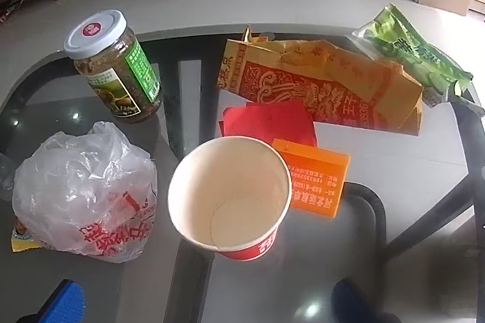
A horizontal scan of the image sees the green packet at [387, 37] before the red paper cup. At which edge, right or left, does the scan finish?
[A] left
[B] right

A

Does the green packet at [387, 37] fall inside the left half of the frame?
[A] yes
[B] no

B

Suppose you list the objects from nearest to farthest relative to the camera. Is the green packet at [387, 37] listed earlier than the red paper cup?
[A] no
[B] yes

A

